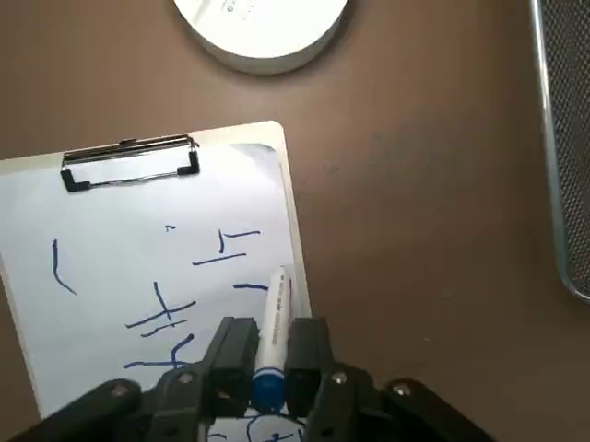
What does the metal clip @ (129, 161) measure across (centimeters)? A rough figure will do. ~3cm
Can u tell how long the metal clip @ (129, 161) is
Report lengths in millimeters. ~96mm
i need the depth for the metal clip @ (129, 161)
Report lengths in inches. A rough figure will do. ~10in
